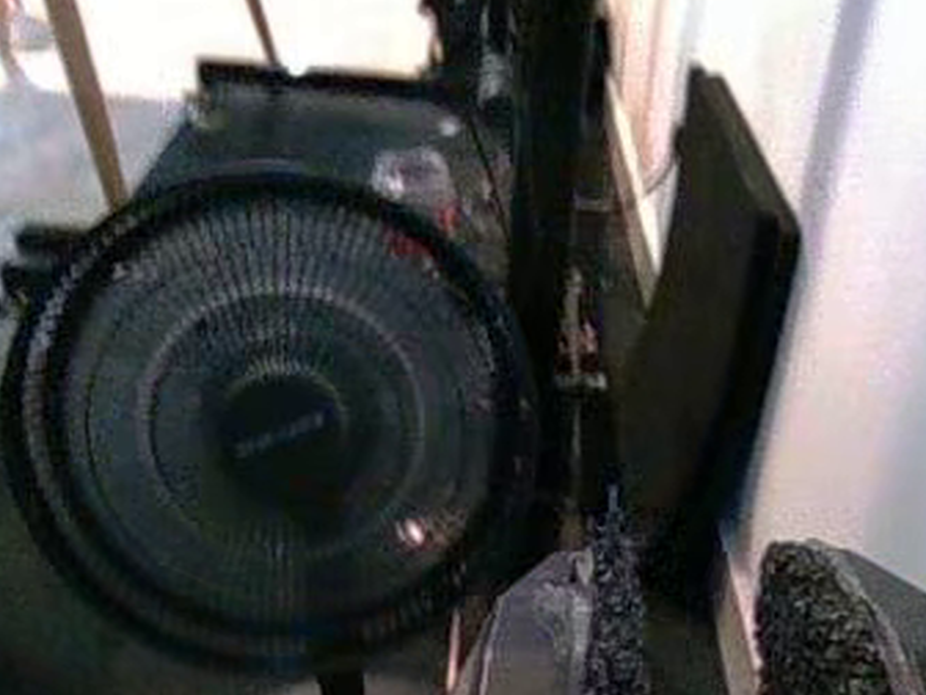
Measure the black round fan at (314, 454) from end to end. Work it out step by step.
Actual size ≈ 32.2 cm
Endpoints: (78, 258), (468, 582)
Size in pixels = √((468 - 78)² + (582 - 258)²) = 507 px
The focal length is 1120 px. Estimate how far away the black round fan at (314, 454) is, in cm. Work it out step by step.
Depth = focal length × actual size / size in pixels = 1120 × 32.2 / 507 = 71.1 cm
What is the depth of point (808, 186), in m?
1.00
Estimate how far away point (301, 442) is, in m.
0.72
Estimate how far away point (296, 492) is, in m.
0.74
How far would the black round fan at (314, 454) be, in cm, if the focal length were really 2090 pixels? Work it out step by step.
Depth = focal length × actual size / size in pixels = 2090 × 32.2 / 507 = 132.7 cm
